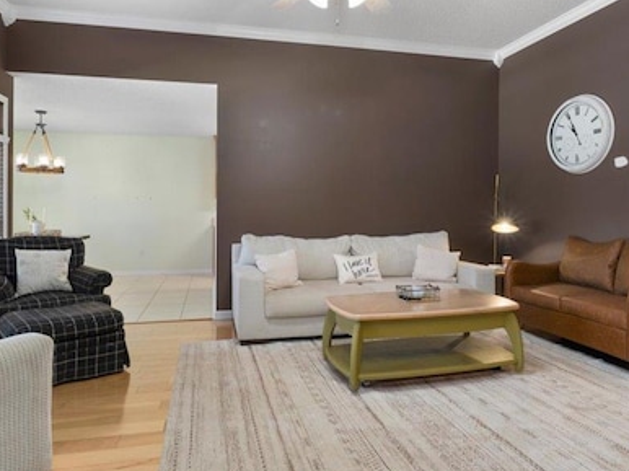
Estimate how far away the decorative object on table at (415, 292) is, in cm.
324.0
